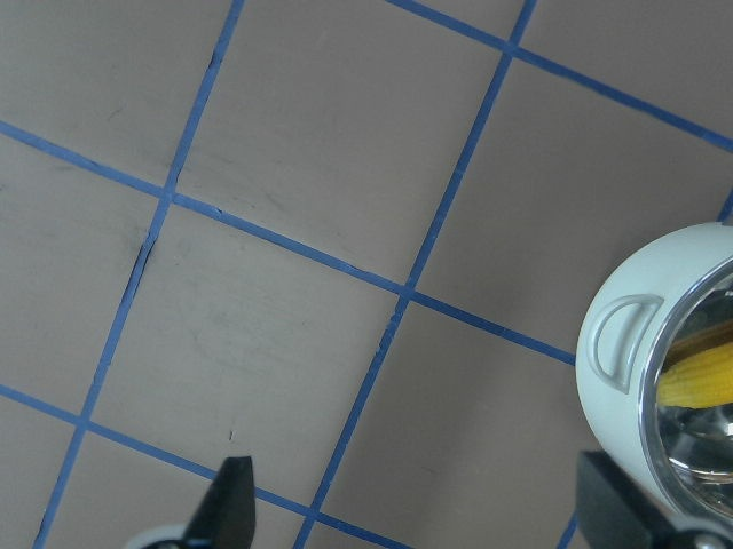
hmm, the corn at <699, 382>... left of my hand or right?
right

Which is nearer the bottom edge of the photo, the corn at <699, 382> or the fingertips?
the fingertips

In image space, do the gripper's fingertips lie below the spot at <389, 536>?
no

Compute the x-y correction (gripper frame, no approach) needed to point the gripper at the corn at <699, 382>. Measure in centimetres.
right: 25.4, down: 5.7

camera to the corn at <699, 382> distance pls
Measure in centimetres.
42.8

